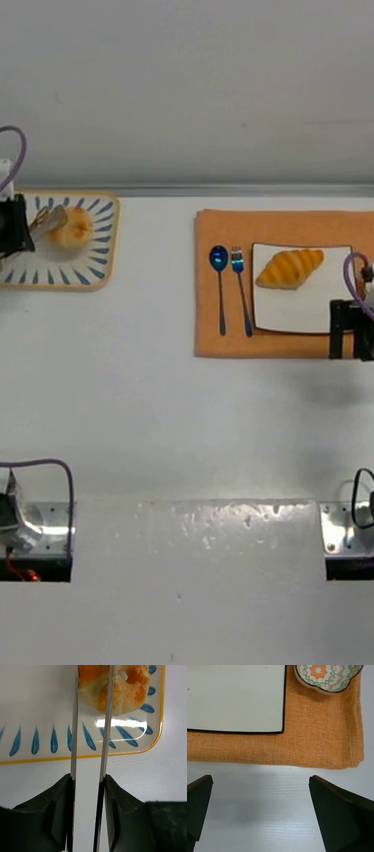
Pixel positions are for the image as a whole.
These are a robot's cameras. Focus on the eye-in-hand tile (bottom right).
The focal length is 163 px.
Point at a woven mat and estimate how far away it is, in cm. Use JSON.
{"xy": [252, 746], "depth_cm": 23.7}
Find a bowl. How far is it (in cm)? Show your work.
Location: (329, 670)
Endpoints: (295, 673), (358, 673)
Size in pixels = 358 - 295 = 63 px
Real size ≈ 9.1 cm
Distance from the camera = focal length * real size / size in pixels = 163 * 9.1 / 63 = 23.5 cm
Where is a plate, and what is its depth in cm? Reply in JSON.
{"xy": [210, 695], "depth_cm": 23.9}
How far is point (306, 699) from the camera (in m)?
0.258
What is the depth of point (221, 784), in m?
0.254
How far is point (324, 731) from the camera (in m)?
0.256
